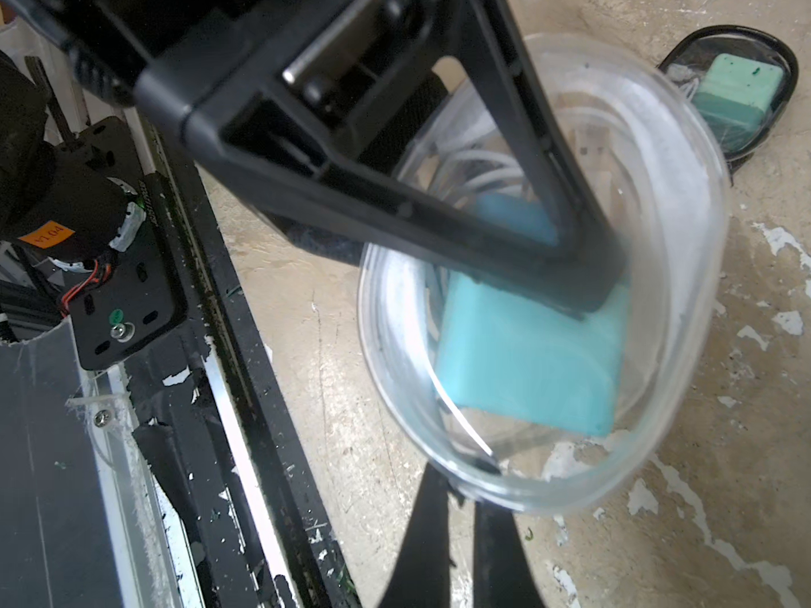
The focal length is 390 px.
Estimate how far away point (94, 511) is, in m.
0.23
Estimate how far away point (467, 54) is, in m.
0.08
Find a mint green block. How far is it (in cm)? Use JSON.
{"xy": [735, 87], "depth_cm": 24.2}
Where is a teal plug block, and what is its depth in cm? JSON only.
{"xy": [527, 367], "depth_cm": 8.2}
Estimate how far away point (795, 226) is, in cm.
24.1
